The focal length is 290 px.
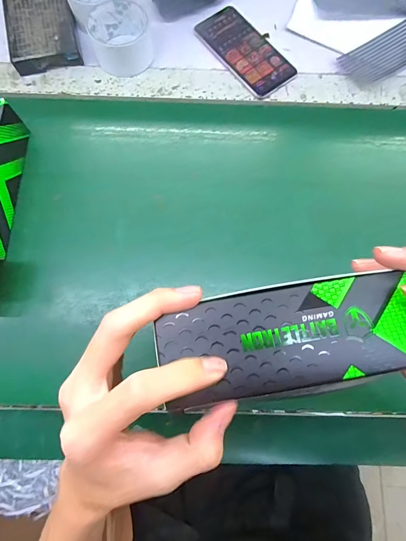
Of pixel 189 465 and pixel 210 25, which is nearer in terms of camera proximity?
pixel 189 465

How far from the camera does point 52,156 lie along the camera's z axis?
1.230ft

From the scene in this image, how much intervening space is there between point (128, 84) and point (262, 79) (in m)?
0.19

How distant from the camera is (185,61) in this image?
41.2 centimetres

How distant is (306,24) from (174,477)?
0.58m

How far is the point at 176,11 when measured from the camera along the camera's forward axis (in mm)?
417

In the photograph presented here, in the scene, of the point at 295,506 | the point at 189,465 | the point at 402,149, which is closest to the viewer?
the point at 189,465

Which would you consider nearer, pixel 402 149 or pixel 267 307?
pixel 267 307

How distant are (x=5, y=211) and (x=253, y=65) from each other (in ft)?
1.26

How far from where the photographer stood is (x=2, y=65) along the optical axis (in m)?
0.40

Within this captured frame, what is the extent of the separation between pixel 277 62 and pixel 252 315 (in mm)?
412

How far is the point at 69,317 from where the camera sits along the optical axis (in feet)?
1.10

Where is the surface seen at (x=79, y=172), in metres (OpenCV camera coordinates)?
(-0.162, -0.128, 0.375)

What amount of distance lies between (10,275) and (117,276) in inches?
5.04

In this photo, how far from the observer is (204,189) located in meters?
0.38

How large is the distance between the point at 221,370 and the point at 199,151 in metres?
0.32

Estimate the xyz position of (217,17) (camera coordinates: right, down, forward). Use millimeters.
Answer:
(21, -371, 420)

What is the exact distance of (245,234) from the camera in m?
0.38

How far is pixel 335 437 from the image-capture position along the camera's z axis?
0.32 metres

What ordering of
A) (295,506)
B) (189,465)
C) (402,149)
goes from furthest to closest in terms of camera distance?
(402,149)
(295,506)
(189,465)

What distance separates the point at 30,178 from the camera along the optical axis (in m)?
0.37

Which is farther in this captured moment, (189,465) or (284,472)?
(284,472)

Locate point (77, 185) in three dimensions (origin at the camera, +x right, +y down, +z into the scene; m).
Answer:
(-0.164, -0.110, 0.372)
